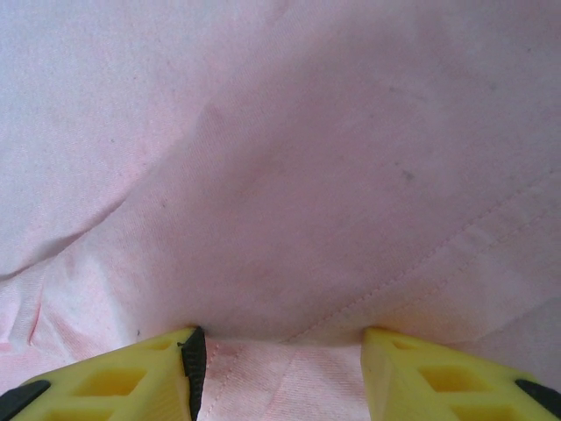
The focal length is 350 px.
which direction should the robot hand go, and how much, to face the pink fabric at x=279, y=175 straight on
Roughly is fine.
Left: 0.00 m, then up: 0.04 m.
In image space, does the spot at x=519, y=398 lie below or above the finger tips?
Below.
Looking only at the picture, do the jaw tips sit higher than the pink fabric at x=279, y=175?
No.
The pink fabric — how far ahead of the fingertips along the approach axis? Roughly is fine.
0.03 m.
